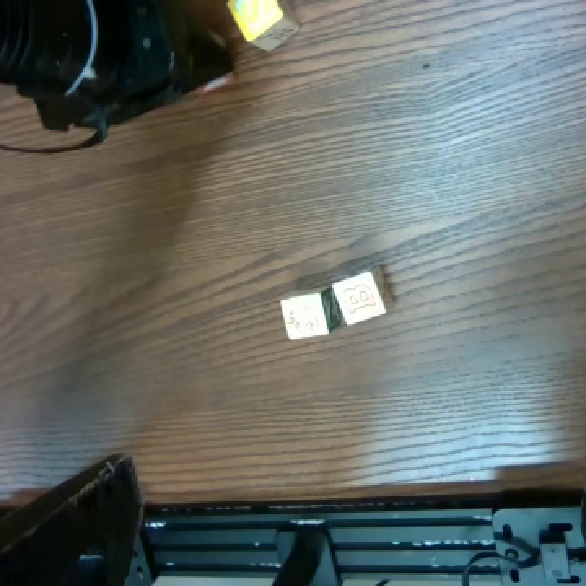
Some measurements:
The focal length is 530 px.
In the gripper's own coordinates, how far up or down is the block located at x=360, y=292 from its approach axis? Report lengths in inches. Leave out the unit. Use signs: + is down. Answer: 3.1
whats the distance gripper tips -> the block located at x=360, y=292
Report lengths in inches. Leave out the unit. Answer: 10.4
